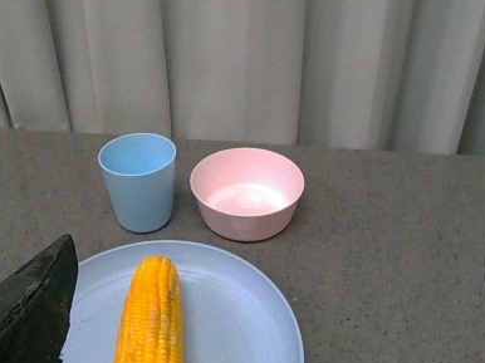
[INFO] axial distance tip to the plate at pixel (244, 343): 18.2 cm.
